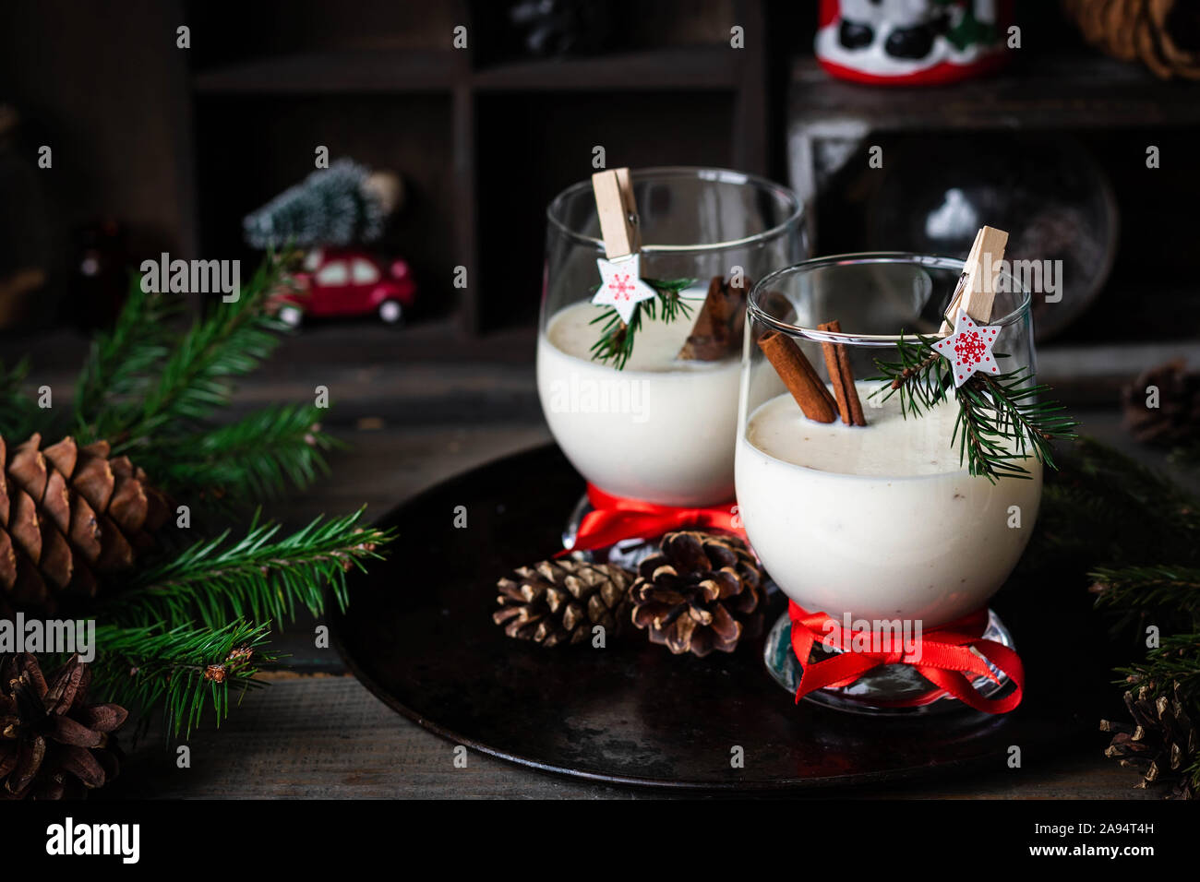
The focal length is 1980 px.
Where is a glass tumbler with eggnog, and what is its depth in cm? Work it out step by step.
Position in the image: (876, 473)
Edge pixels: (851, 256), (905, 707)
Size in the image = sqrt((905 - 851)^2 + (707 - 256)^2) = 454 px
Physical size ≈ 11.8 cm
Distance from the camera = focal length * physical size / size in the image = 1980 * 11.8 / 454 = 51.5 cm
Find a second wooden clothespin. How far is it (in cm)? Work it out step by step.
Position in the image: (619, 244)
Edge pixels: (612, 170), (627, 324)
Size in the image = sqrt((627 - 612)^2 + (324 - 170)^2) = 155 px
Physical size ≈ 4.3 cm
Distance from the camera = focal length * physical size / size in the image = 1980 * 4.3 / 155 = 54.9 cm
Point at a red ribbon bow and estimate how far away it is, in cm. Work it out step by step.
Position in the image: (931, 661)
Edge pixels: (792, 647), (1023, 671)
Size in the image = sqrt((1023 - 792)^2 + (671 - 647)^2) = 232 px
Physical size ≈ 6.1 cm
Distance from the camera = focal length * physical size / size in the image = 1980 * 6.1 / 232 = 52.1 cm
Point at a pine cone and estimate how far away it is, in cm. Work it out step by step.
Position in the image: (563, 601)
Edge pixels: (492, 613), (628, 593)
Size in the image = sqrt((628 - 492)^2 + (613 - 593)^2) = 137 px
Physical size ≈ 3.9 cm
Distance from the camera = focal length * physical size / size in the image = 1980 * 3.9 / 137 = 56.4 cm
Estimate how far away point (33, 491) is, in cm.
55.8
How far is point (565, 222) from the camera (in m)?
0.605
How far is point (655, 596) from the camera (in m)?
0.552
